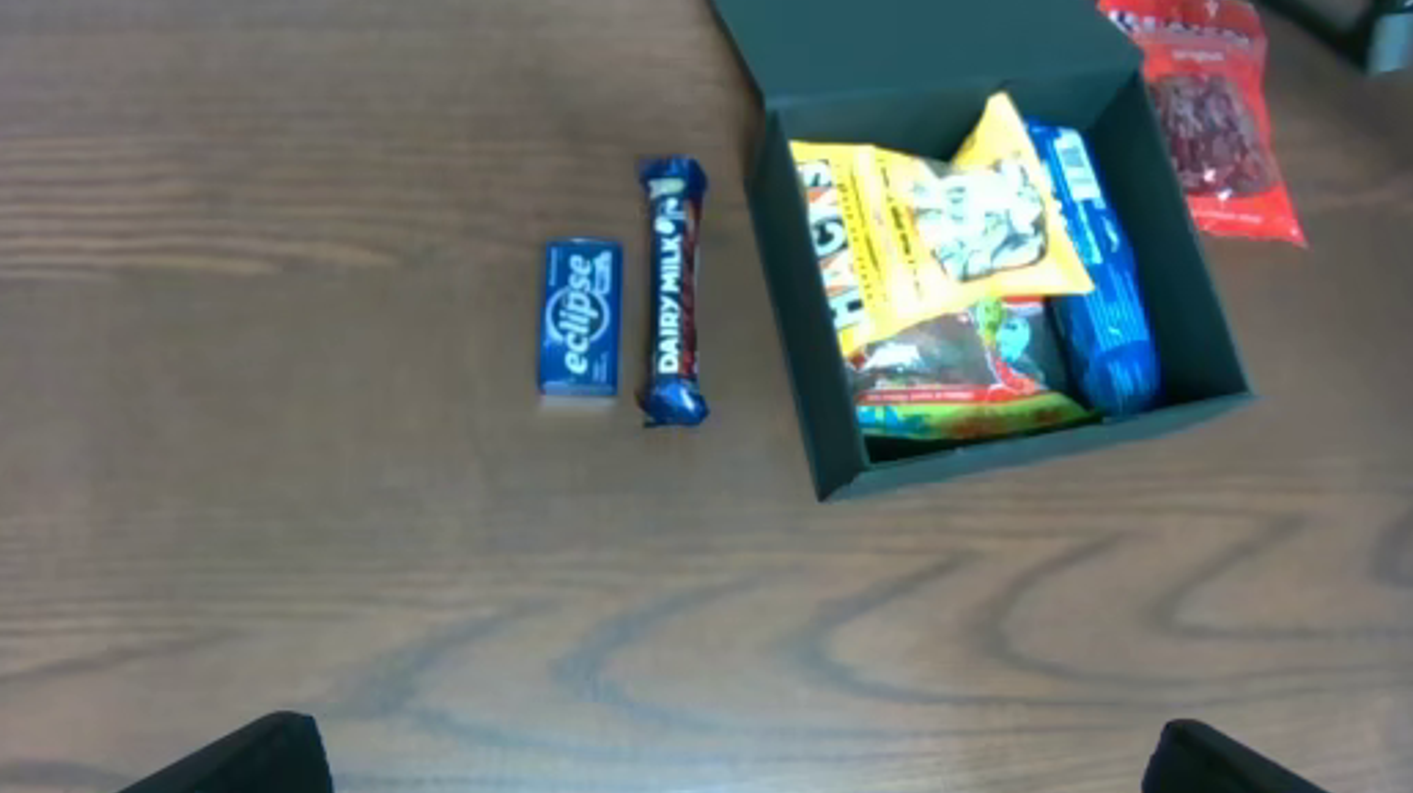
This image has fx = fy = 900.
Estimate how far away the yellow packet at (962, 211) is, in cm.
46.7
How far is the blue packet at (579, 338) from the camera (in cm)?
46.7
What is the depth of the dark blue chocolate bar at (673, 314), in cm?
48.0
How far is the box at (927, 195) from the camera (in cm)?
45.8
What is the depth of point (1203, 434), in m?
0.497
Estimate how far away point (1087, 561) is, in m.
0.474
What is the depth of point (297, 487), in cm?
43.4
